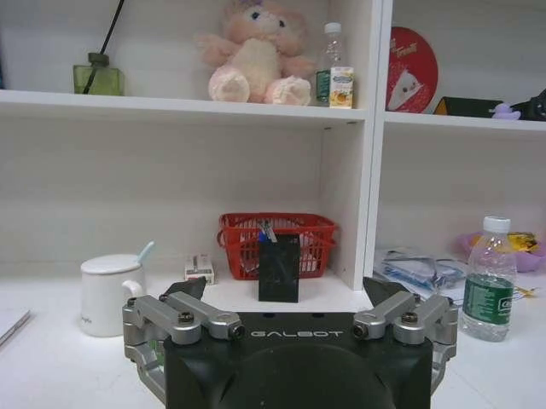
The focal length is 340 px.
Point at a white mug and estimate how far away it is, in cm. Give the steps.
Position in the image: (109, 294)
Edge pixels: (116, 254), (116, 336)
Size in the image = 336 - 254 = 82 px
Real size: about 11.9 cm
Depth = focal length * real size / size in the image = 340 * 11.9 / 82 = 49.3 cm
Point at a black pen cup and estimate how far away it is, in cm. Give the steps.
Position in the image: (279, 268)
Edge pixels: (279, 234), (279, 302)
Size in the image = 302 - 234 = 68 px
Real size: about 12.5 cm
Depth = focal length * real size / size in the image = 340 * 12.5 / 68 = 62.5 cm
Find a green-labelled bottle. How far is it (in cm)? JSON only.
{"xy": [486, 280], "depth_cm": 47.1}
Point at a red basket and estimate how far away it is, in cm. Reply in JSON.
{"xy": [247, 247], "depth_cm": 66.9}
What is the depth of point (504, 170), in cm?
94.9
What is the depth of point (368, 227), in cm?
64.0
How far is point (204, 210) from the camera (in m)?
0.820
